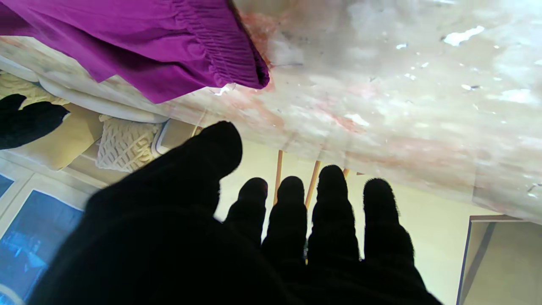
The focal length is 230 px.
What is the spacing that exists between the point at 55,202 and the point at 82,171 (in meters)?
0.10

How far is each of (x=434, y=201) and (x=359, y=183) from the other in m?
0.14

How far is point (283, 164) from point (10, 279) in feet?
2.34

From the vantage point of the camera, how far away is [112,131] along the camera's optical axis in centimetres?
72.2

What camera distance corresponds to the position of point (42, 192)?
61.5 centimetres

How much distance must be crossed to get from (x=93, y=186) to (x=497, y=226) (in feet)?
2.94

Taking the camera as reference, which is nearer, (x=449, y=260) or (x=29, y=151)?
(x=449, y=260)

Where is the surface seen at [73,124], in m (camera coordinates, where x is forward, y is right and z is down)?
(0.735, -0.642, -0.079)

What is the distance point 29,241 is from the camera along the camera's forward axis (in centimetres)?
56.9

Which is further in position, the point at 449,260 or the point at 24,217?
the point at 24,217

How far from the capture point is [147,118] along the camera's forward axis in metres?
0.66

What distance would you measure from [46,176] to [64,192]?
0.09 meters

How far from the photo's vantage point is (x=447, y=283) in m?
0.41

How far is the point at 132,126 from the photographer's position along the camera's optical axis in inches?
27.65

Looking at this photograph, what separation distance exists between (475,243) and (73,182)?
0.92 m

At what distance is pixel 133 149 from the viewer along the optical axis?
0.69 m

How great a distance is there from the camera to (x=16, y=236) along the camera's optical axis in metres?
0.58

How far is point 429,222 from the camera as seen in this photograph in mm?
435

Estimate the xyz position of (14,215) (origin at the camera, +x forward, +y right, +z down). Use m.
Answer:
(0.597, -0.684, 0.174)

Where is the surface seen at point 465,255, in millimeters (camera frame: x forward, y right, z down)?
(405, 340, 189)
